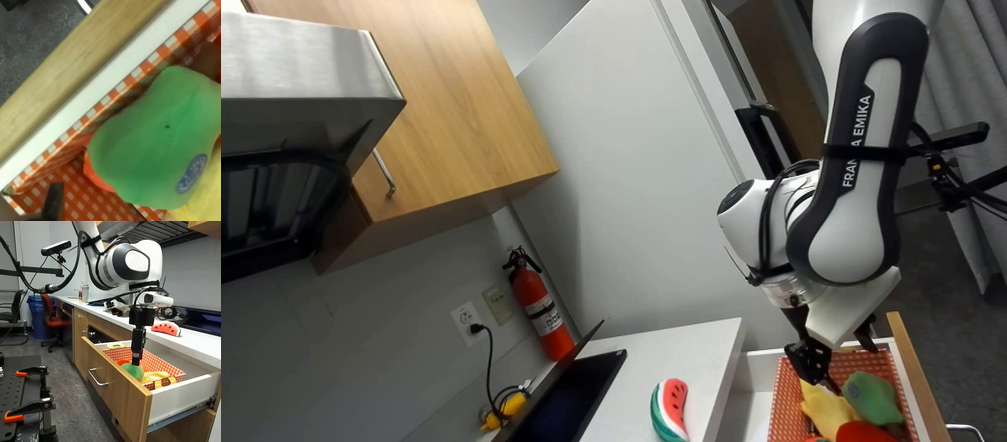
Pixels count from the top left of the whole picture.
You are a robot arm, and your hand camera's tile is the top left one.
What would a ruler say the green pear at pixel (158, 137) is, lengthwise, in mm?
78 millimeters.
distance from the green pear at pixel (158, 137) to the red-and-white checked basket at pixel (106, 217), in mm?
112 millimeters.
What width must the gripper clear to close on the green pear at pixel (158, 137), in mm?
55 millimeters.
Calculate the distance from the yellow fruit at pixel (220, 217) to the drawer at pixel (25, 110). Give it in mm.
153 millimeters.
